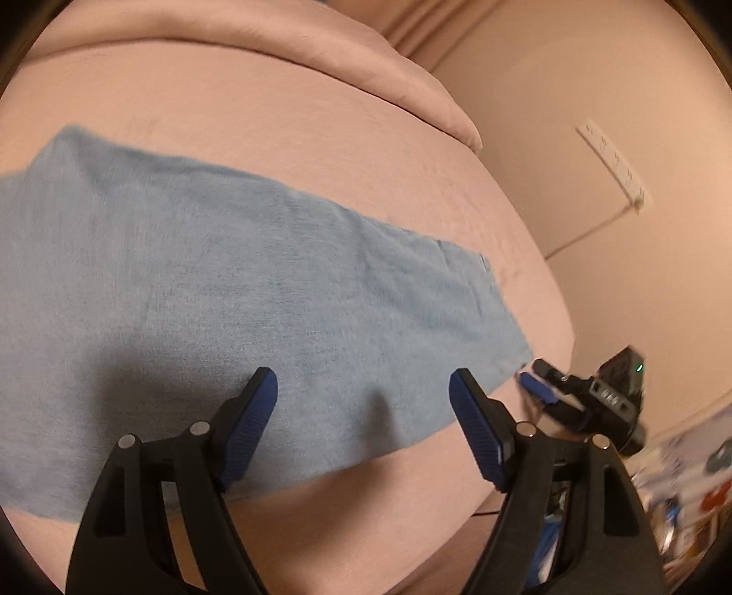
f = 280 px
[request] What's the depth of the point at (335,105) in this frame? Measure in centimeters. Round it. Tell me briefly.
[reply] The depth of the point at (335,105) is 34 cm.
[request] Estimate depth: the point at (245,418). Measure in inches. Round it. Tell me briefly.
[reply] The camera sees the point at (245,418) at a depth of 3 in.
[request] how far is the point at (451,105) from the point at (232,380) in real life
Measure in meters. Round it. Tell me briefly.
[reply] Straight-line distance, the point at (232,380) to the point at (451,105): 0.80 m.
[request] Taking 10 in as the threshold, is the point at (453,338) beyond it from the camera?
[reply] no
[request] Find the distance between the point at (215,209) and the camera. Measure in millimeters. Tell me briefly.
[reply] Relative to the camera, the point at (215,209) sits at a depth of 144 mm.
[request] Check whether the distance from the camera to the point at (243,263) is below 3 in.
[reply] no
